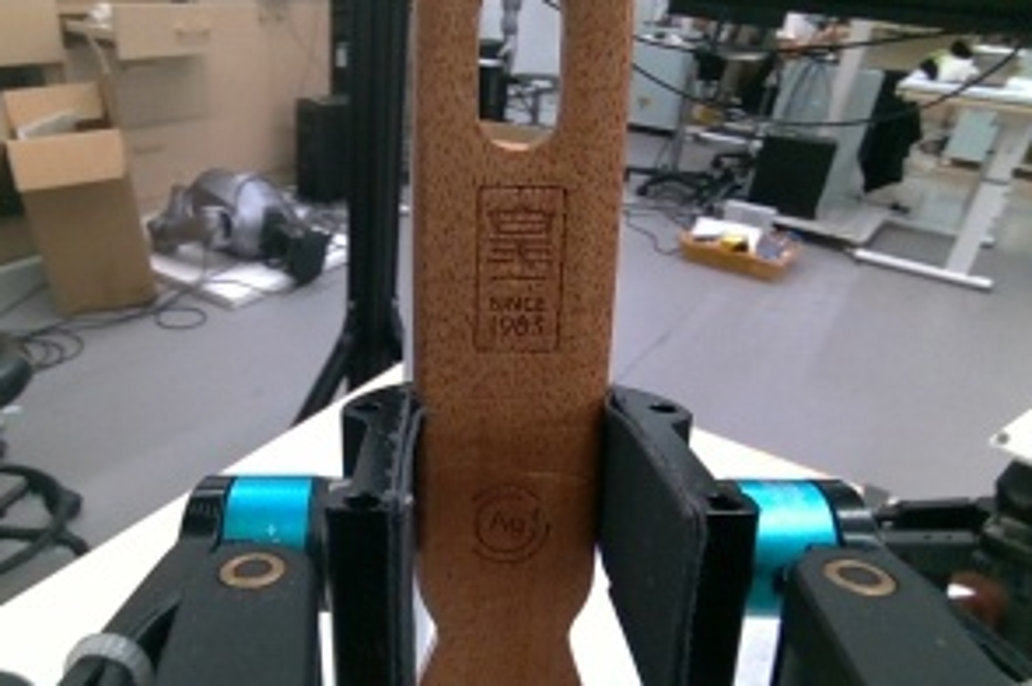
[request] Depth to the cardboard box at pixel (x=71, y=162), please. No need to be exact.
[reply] Roughly 1.9m
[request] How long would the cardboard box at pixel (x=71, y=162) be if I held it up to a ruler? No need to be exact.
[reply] Roughly 0.7m
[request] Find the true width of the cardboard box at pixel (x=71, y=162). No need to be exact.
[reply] Roughly 0.3m
